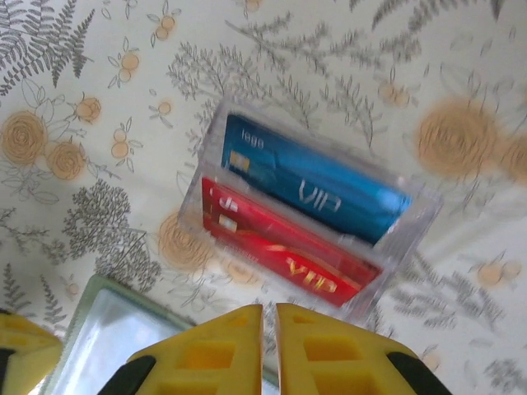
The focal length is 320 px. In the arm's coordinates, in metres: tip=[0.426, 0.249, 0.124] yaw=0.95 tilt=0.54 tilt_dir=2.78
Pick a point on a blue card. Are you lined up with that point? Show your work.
Blue card: at (313, 185)
Spot straight below the gripper: (291, 274)
Offset right in the picture: about 0.014 m
Offset up in the picture: about 0.044 m
Picture right, in the arm's axes = (cos(yaw), sin(yaw)) = (cos(0.95), sin(0.95)) = (0.582, 0.813)
Picture up, in the arm's axes = (-sin(yaw), cos(yaw)) = (-0.813, 0.582)
Move = offset right * picture right + offset up * picture up = 0.014 * (0.582, 0.813) + 0.044 * (-0.813, 0.582) = (-0.028, 0.037) m
Goal = tip + move = (0.426, 0.249) + (-0.028, 0.037) = (0.398, 0.286) m
Distance to move = sqrt((-0.028)^2 + 0.037^2) = 0.046 m
Lined up (within 0.02 m)? 0.046 >= 0.02, so no
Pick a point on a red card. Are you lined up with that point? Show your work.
Red card: at (284, 251)
Spot straight below the gripper: (291, 274)
Offset right in the picture: about -0.002 m
Offset up in the picture: about 0.013 m
Picture right, in the arm's axes = (cos(yaw), sin(yaw)) = (cos(0.95), sin(0.95)) = (0.582, 0.813)
Picture up, in the arm's axes = (-sin(yaw), cos(yaw)) = (-0.813, 0.582)
Move = offset right * picture right + offset up * picture up = -0.002 * (0.582, 0.813) + 0.013 * (-0.813, 0.582) = (-0.012, 0.006) m
Goal = tip + move = (0.426, 0.249) + (-0.012, 0.006) = (0.414, 0.255) m
Distance to move = sqrt((-0.012)^2 + 0.006^2) = 0.013 m
Lined up (within 0.02 m)? 0.013 < 0.02, so yes
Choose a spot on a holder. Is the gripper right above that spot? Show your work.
Holder: at (401, 239)
Spot straight below the gripper: (291, 274)
Offset right in the picture: about 0.051 m
Offset up in the picture: about 0.019 m
Picture right, in the arm's axes = (cos(yaw), sin(yaw)) = (cos(0.95), sin(0.95)) = (0.582, 0.813)
Picture up, in the arm's axes = (-sin(yaw), cos(yaw)) = (-0.813, 0.582)
Move = offset right * picture right + offset up * picture up = 0.051 * (0.582, 0.813) + 0.019 * (-0.813, 0.582) = (0.014, 0.053) m
Goal = tip + move = (0.426, 0.249) + (0.014, 0.053) = (0.440, 0.302) m
Distance to move = sqrt(0.014^2 + 0.053^2) = 0.055 m
Lined up (within 0.02 m)? 0.055 >= 0.02, so no
